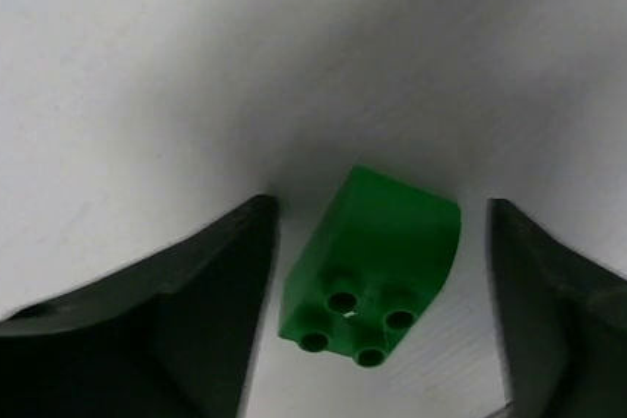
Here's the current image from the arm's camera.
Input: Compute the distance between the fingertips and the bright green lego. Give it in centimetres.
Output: 1.6 centimetres
